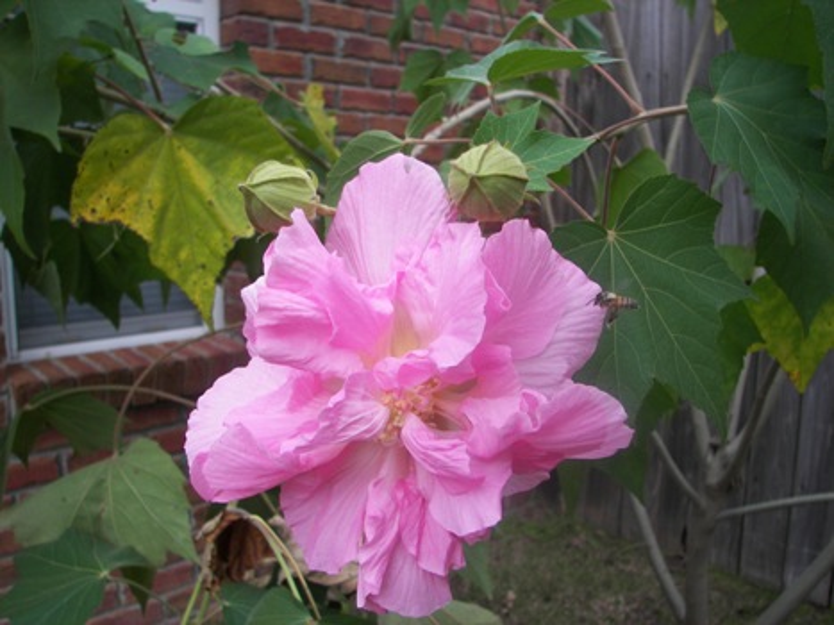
> Let me know whether the green leaf @ 661,291 is farther from the camera than 20 centimetres.
yes
> Does the pink petal @ 540,306 lie beyond 50 centimetres of the camera?
no
> Checking: how far is the confederate rose bloom from my camera right now? [cm]
34.2 centimetres
